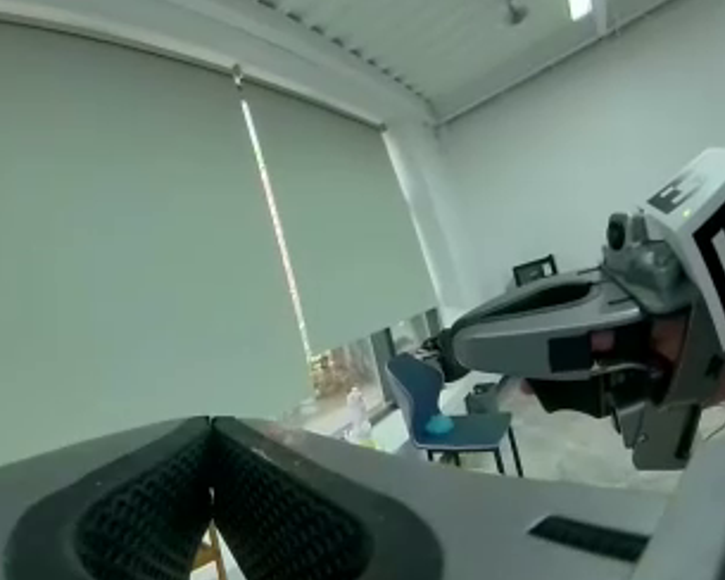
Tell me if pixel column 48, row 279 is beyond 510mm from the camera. Yes.
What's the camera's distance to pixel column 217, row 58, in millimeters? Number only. 1684
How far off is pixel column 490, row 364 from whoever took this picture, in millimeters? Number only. 200
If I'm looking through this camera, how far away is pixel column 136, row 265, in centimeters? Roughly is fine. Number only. 113
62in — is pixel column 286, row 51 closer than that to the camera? No.
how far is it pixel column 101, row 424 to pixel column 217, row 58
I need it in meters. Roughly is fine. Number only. 1.97
